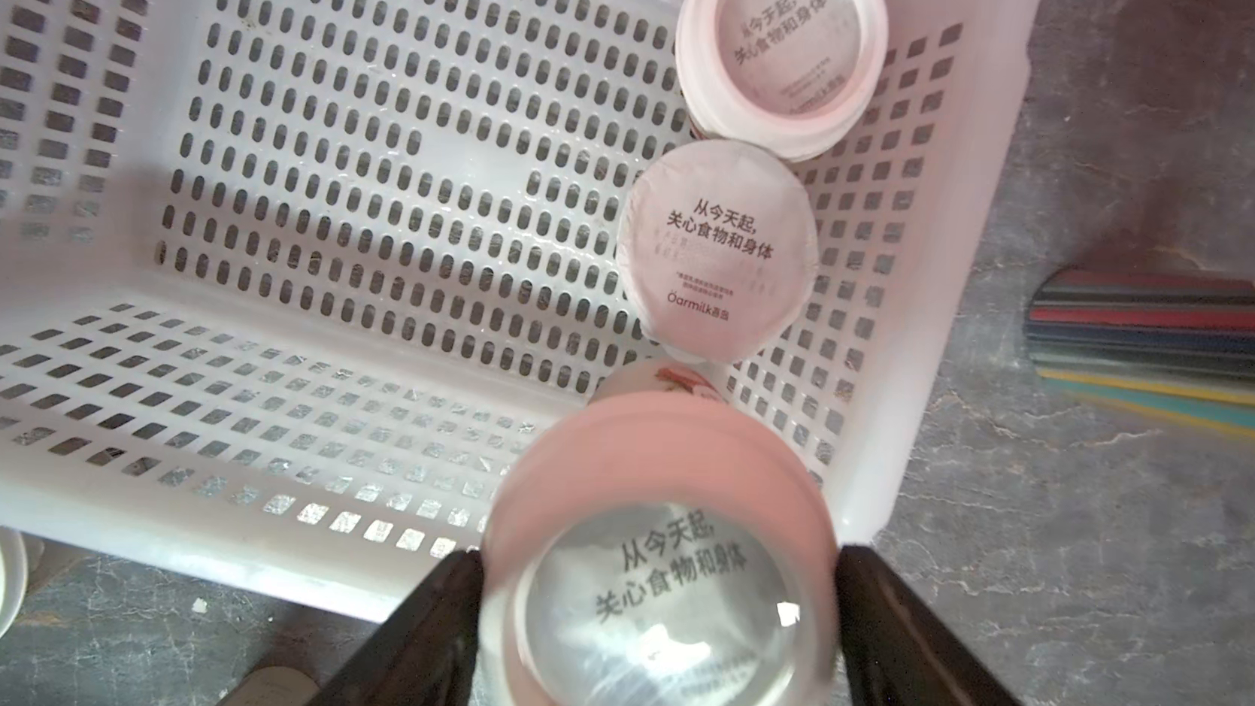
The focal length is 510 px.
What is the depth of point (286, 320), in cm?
23.7
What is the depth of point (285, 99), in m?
0.231
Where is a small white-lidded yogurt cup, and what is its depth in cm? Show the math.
Pixel: (784, 8)
Edges: (680, 10), (882, 65)
Apparent size = √((882 - 680)² + (65 - 10)²) = 209 px
True size ≈ 6.8 cm
Distance from the camera = focal length × true size / apparent size = 510 × 6.8 / 209 = 16.6 cm
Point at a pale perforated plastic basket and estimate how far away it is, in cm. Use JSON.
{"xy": [313, 105], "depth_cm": 23.5}
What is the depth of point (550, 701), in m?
0.086
